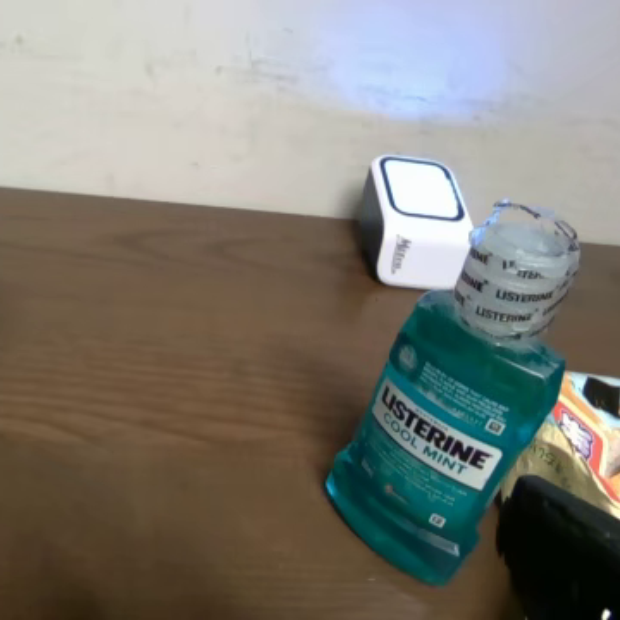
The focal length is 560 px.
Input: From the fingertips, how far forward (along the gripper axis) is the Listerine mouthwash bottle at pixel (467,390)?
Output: Roughly 112mm.
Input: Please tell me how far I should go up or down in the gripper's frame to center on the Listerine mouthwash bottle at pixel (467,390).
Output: 52mm down.
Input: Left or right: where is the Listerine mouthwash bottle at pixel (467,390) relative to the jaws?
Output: Right.
